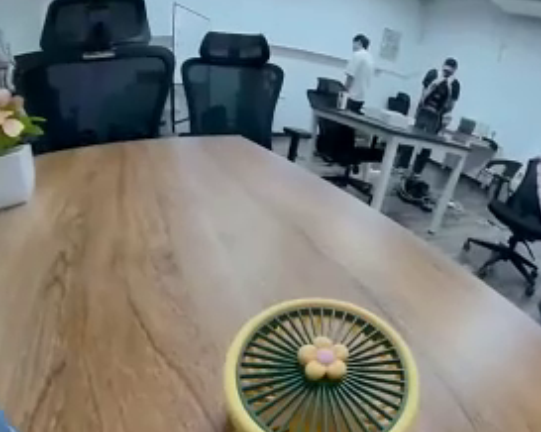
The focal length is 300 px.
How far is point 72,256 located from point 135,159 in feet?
1.202

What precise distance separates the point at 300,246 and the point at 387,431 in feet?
0.716

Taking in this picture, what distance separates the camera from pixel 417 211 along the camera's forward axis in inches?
120.66

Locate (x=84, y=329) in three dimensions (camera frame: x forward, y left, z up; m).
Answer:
(0.170, 0.122, -0.065)

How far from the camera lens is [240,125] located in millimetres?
1733

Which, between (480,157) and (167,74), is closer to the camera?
(167,74)

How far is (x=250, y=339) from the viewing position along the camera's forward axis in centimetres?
9.7

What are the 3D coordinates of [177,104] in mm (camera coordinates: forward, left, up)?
(3967, 1189, 1471)

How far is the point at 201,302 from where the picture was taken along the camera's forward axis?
201 millimetres

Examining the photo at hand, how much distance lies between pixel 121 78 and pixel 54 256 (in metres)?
0.945

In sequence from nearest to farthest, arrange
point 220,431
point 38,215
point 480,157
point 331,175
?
point 220,431
point 38,215
point 331,175
point 480,157

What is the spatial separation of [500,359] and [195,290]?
23.2 centimetres

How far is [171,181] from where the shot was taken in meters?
0.451

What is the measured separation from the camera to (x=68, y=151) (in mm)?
677

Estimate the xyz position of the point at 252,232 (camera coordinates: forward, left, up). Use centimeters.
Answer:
(30.7, 1.8, -1.6)

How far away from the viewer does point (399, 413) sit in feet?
0.246

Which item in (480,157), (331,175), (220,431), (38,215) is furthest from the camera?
(480,157)

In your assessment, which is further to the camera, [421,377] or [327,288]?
[327,288]

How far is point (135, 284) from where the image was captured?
0.712 ft

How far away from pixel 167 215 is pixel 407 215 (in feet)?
9.721

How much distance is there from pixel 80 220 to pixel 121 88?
871 mm

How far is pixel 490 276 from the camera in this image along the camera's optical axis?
1.989m

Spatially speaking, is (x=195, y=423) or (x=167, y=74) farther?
(x=167, y=74)
